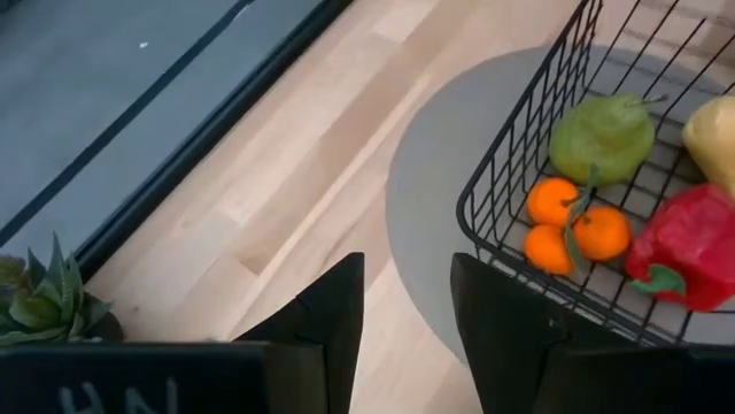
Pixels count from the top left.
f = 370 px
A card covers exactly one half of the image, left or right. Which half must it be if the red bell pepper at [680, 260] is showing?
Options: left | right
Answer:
left
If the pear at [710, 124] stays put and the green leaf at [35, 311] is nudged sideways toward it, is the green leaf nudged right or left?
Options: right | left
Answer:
right
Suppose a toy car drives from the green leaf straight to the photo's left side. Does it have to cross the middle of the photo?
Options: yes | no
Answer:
no
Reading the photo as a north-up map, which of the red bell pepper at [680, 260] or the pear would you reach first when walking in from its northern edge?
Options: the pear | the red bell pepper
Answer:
the pear
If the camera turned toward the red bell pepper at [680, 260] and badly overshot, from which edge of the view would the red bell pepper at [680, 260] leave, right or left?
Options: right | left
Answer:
left
